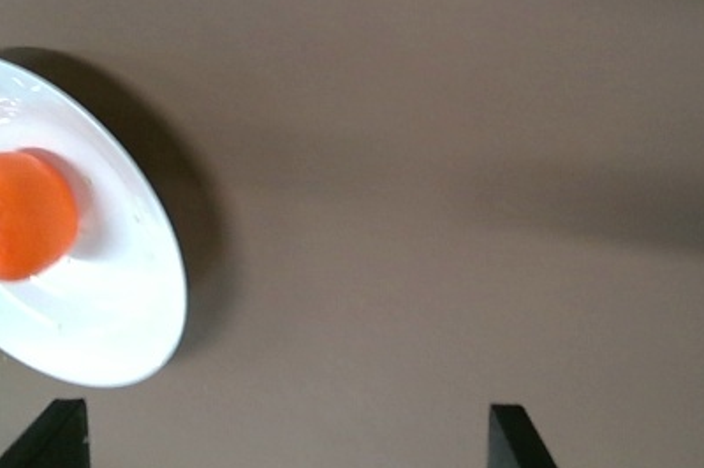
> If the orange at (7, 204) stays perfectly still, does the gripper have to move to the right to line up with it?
no
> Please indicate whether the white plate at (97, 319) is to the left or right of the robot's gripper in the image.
left
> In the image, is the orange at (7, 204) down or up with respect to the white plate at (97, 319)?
up
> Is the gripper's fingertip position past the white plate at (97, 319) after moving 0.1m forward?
no
